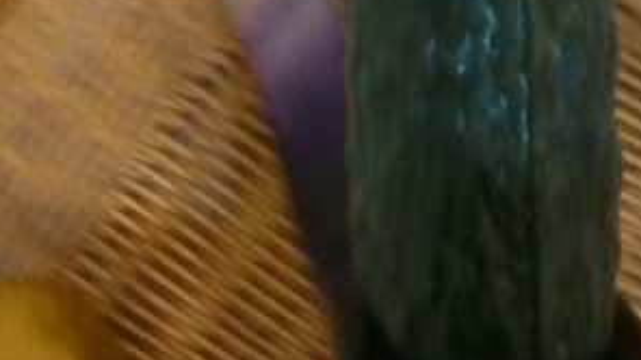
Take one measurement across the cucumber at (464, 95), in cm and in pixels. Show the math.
Actual span ≈ 3.1 cm
Edges: (352, 94), (614, 97)
Apparent span = √((614 - 352)² + (97 - 94)²) = 262 px
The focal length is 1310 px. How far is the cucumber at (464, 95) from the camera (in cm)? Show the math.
Distance from the camera = focal length · actual span / apparent span = 1310 · 3.1 / 262 = 15.5 cm
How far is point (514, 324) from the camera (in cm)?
15.2
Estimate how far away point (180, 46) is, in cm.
37.8
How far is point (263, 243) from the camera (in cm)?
37.5
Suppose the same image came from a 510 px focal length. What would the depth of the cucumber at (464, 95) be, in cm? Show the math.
Distance from the camera = focal length · actual span / apparent span = 510 · 3.1 / 262 = 6.0 cm
